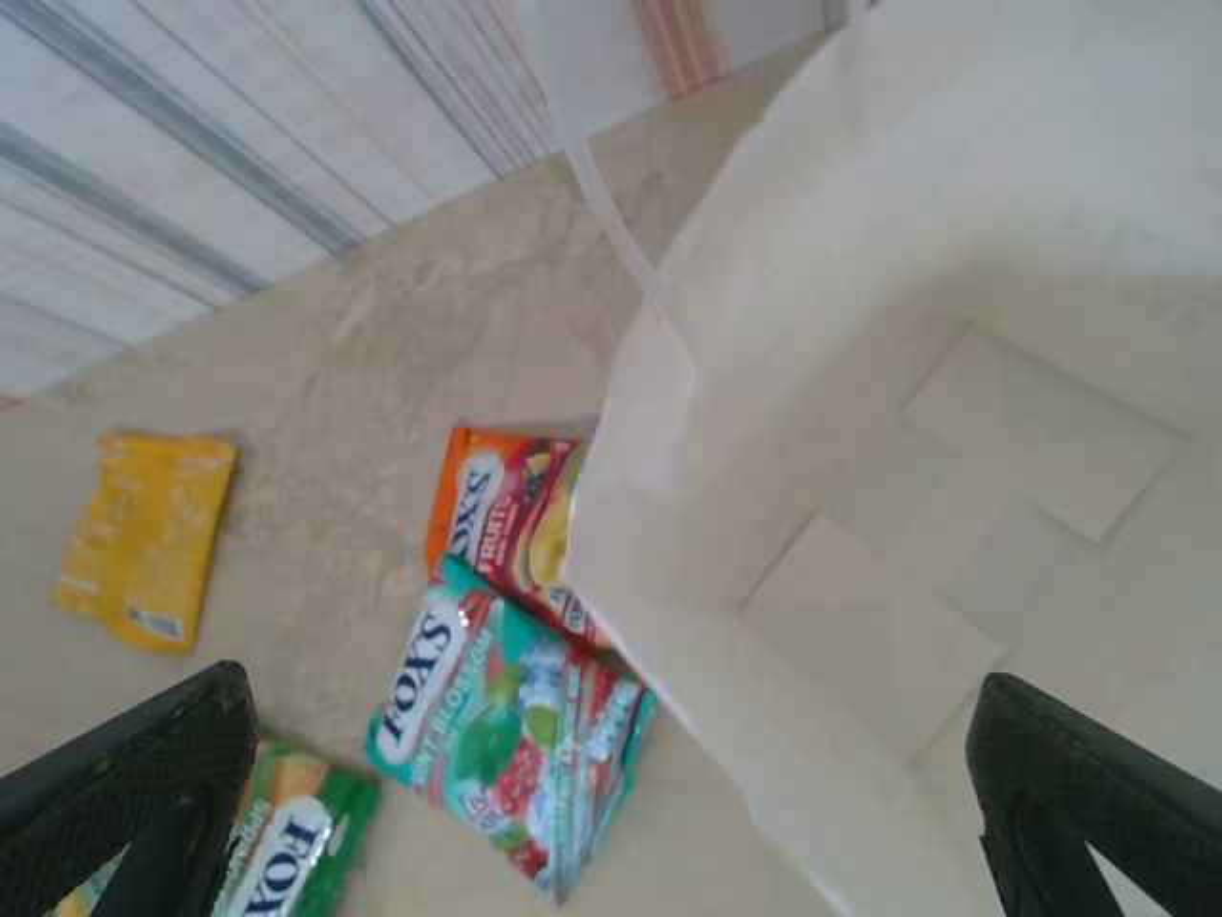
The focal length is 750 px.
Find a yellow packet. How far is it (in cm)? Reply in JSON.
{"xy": [134, 572], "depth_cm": 52.5}
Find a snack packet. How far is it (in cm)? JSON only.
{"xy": [506, 725], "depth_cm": 38.6}
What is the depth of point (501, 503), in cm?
42.8
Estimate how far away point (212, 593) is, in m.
0.52
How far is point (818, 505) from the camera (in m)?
0.40
